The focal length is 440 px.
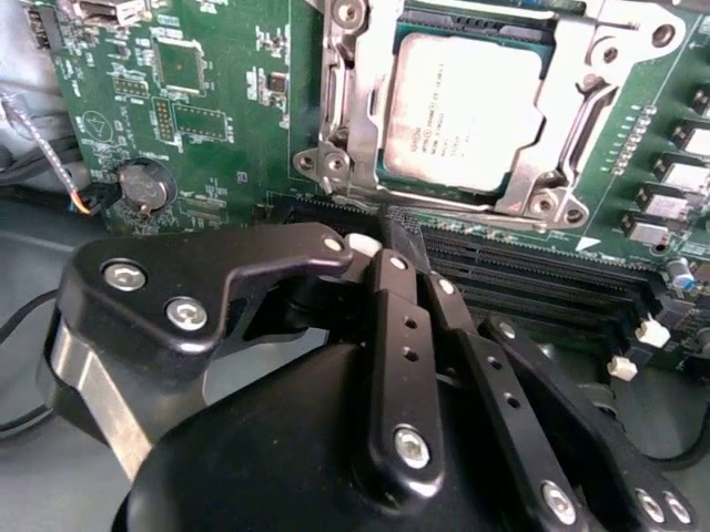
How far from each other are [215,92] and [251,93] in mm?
13

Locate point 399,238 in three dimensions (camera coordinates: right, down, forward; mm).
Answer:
(15, -8, 139)

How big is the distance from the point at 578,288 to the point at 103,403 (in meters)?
0.15

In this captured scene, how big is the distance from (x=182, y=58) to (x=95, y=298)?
0.11m

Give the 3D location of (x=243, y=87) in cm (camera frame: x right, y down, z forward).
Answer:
(-3.7, -5.9, 14.5)

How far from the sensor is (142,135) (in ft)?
0.54

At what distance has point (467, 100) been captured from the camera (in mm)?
124

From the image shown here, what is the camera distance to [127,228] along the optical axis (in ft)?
0.65

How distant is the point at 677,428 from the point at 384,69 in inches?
6.59

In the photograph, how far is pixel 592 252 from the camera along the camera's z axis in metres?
0.15

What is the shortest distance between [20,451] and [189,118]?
0.394ft

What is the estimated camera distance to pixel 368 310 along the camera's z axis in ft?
0.33

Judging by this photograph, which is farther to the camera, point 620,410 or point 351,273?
point 620,410

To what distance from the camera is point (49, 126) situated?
0.19 m

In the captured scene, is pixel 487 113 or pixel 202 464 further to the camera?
pixel 487 113

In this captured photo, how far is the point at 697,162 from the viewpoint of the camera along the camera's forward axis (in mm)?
124

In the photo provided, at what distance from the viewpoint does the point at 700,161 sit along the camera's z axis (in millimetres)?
125

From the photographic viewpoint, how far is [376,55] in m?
0.12

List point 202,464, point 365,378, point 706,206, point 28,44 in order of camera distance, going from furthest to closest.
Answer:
point 28,44 → point 706,206 → point 365,378 → point 202,464

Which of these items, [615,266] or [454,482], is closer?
[454,482]

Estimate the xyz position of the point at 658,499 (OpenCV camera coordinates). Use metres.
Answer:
(0.056, 0.043, 0.080)

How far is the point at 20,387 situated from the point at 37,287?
0.172 ft

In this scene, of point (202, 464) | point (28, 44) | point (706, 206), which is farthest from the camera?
point (28, 44)
